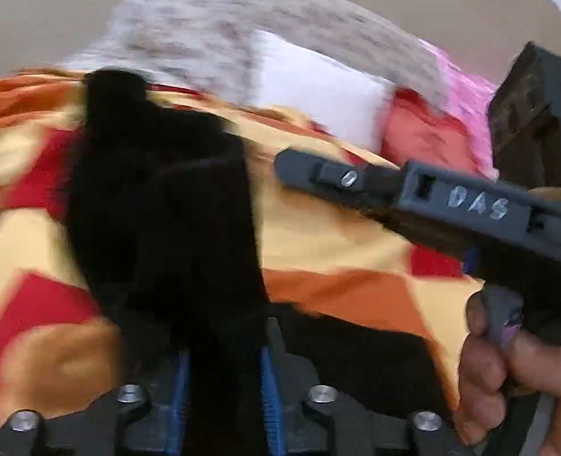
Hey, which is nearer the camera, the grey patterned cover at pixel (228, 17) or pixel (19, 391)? pixel (19, 391)
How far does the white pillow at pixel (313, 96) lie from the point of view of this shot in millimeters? 858
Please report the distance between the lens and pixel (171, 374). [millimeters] 86
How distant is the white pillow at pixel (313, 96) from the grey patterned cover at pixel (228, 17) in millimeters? 343
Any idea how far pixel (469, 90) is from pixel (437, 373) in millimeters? 1256
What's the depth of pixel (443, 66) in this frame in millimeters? 1117
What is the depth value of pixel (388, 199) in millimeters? 125
